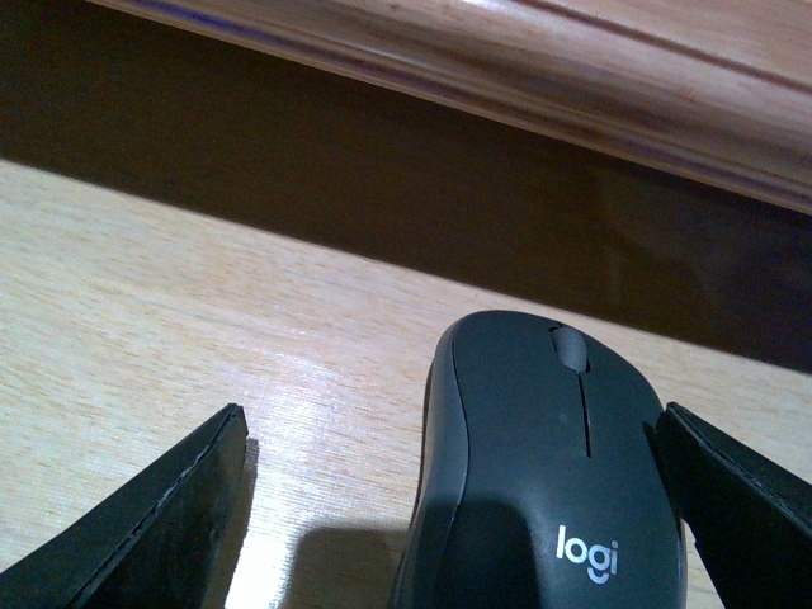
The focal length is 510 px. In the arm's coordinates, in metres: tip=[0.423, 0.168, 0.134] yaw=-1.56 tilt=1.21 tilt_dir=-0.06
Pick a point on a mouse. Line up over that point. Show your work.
Mouse: at (546, 471)
Going straight down, the gripper lands at: (443, 429)
Offset right in the image ~ 0.017 m
Offset up in the image ~ -0.010 m
Image right, in the arm's axes = (cos(yaw), sin(yaw)) = (cos(-1.56), sin(-1.56)) = (0.011, -1.000)
Image up, in the arm's axes = (-sin(yaw), cos(yaw)) = (1.000, 0.011)
Move = offset right * image right + offset up * image up = 0.017 * (0.011, -1.000) + (-0.010) * (1.000, 0.011) = (-0.010, -0.017) m
New position = tip + move = (0.423, 0.168) + (-0.010, -0.017) = (0.413, 0.151) m
Distance to move = sqrt((-0.010)**2 + (-0.017)**2) = 0.01972 m
Lined up before the move (within 0.02 m)? 0.01972 < 0.02, so yes
